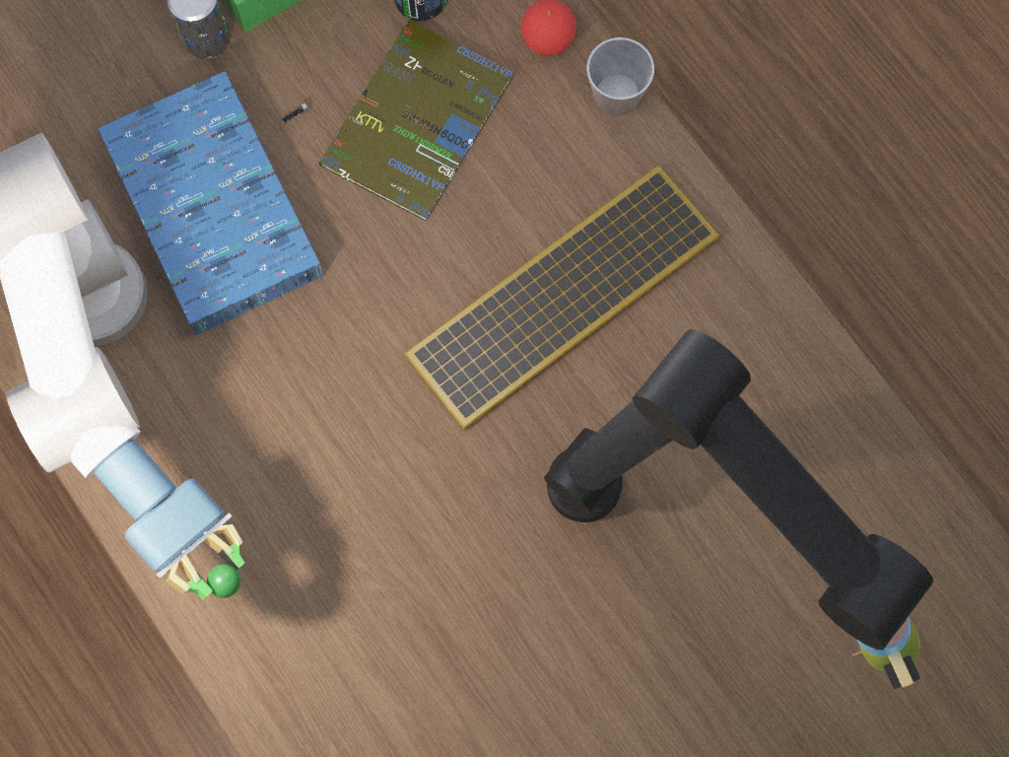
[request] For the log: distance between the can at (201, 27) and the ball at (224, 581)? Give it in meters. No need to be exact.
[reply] approx. 0.8 m
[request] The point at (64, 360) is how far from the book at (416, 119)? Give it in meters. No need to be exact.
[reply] approx. 0.7 m
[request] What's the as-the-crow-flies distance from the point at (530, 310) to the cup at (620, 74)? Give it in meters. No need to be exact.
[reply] approx. 0.4 m
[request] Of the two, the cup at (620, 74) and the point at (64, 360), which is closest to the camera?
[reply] the point at (64, 360)
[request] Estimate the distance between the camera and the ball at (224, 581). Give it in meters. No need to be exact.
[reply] approx. 2.0 m
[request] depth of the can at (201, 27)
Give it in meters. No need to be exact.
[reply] approx. 2.3 m
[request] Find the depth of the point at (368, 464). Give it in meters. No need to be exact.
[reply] approx. 2.3 m
